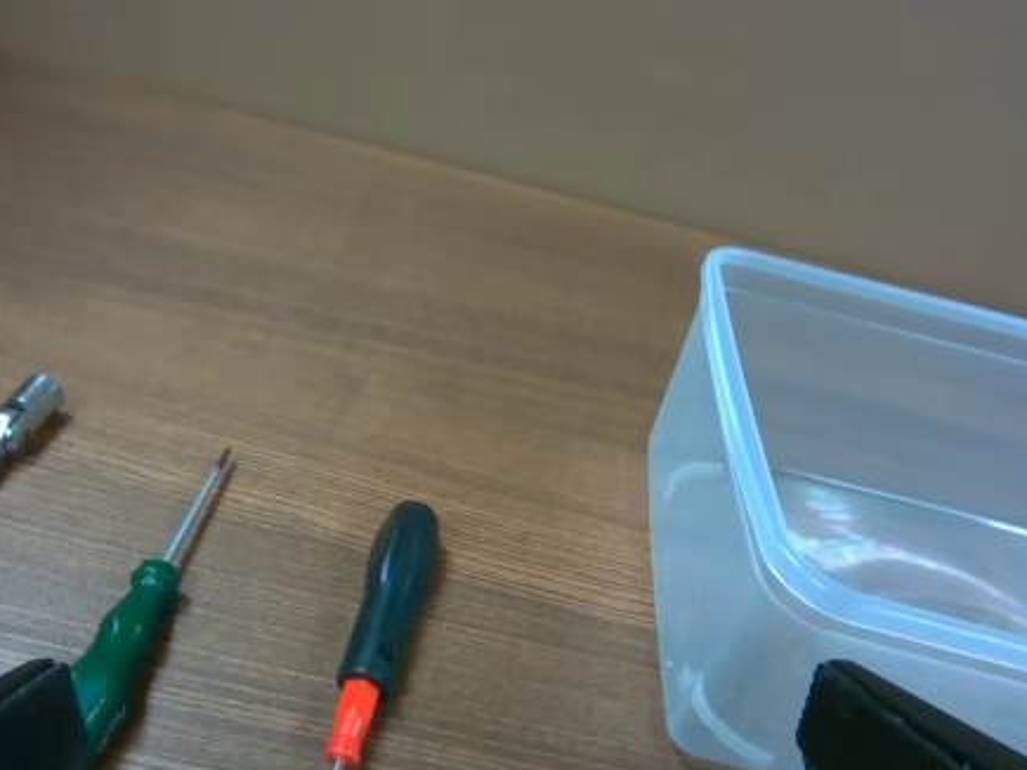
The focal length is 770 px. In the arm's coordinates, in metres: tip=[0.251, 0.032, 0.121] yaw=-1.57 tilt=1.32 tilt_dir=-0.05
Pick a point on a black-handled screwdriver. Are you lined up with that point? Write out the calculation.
Black-handled screwdriver: at (407, 544)
Spot straight below the gripper: below the image
Offset right in the image ≈ 0.009 m
Offset up in the image ≈ 0.127 m
Image right, in the arm's axes = (cos(yaw), sin(yaw)) = (cos(-1.57), sin(-1.57)) = (0.001, -1.000)
Image up, in the arm's axes = (-sin(yaw), cos(yaw)) = (1.000, 0.001)
Move = offset right * image right + offset up * image up = 0.009 * (0.001, -1.000) + 0.127 * (1.000, 0.001) = (0.127, -0.009) m
Target = tip + move = (0.251, 0.032) + (0.127, -0.009) = (0.378, 0.023) m
Distance to move = sqrt(0.127^2 + (-0.009)^2) = 0.127 m
Lined up (within 0.02 m)? 0.127 >= 0.02, so no
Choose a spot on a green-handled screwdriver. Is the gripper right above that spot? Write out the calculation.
Green-handled screwdriver: at (112, 662)
Spot straight below the gripper: below the image
Offset right in the image ≈ -0.074 m
Offset up in the image ≈ 0.072 m
Image right, in the arm's axes = (cos(yaw), sin(yaw)) = (cos(-1.57), sin(-1.57)) = (0.001, -1.000)
Image up, in the arm's axes = (-sin(yaw), cos(yaw)) = (1.000, 0.001)
Move = offset right * image right + offset up * image up = -0.074 * (0.001, -1.000) + 0.072 * (1.000, 0.001) = (0.072, 0.074) m
Target = tip + move = (0.251, 0.032) + (0.072, 0.074) = (0.323, 0.106) m
Distance to move = sqrt(0.072^2 + 0.074^2) = 0.103 m
Lined up (within 0.02 m)? 0.103 >= 0.02, so no
